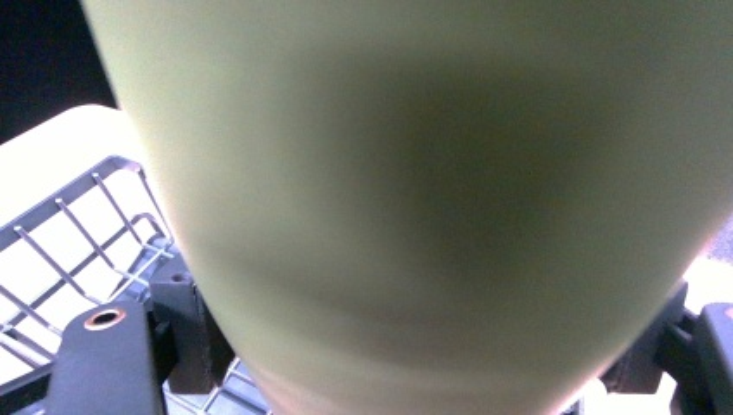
Q1. So which is further, point (732, 258) or point (234, 388)? Reply in plain English.
A1. Point (732, 258) is farther.

Q2. Please report the distance between the lens and point (47, 153). Reply in plain English.
A2. Close to 37.8cm.

Q3. Distance, point (40, 172) to point (234, 388)? Reply in plain English.
A3. Around 31.0cm, point to point.

Q4. I'd like the distance from the camera to point (35, 175). Reply in plain English.
A4. That's 35.3cm.

